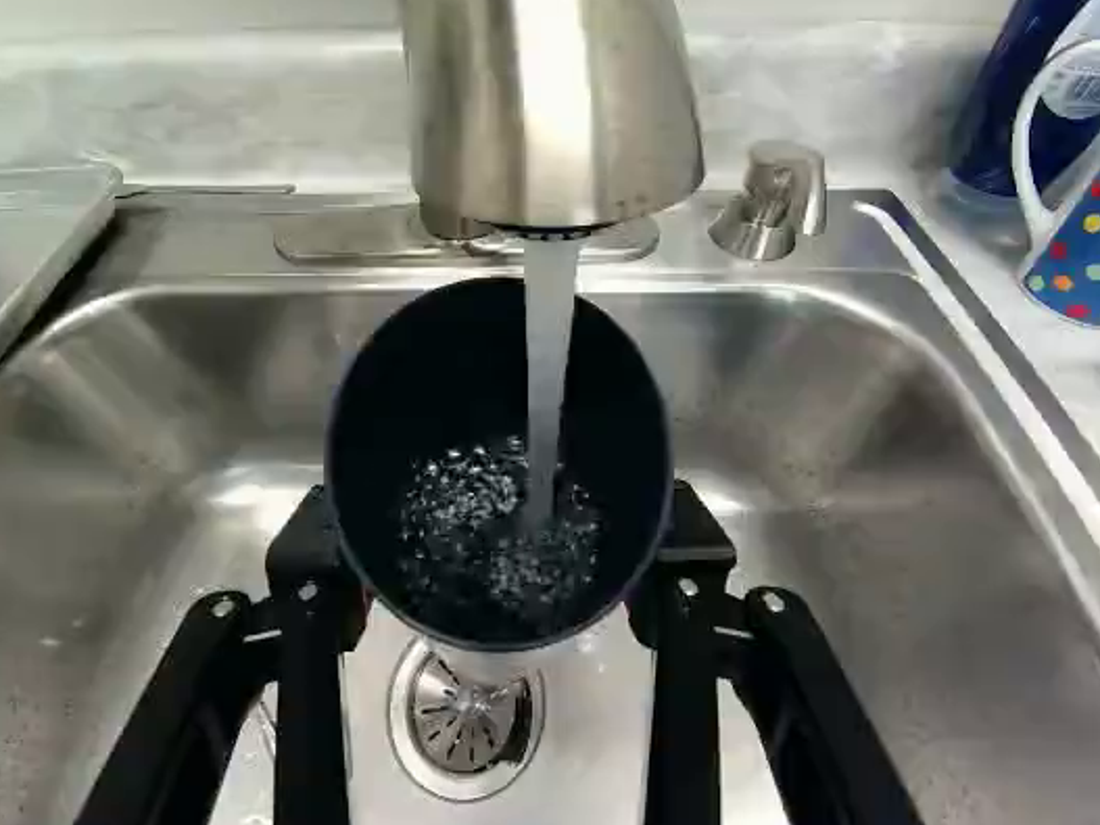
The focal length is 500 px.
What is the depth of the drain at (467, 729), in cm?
35.1
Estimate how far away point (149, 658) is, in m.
0.36
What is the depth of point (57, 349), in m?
0.30
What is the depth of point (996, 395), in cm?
24.2
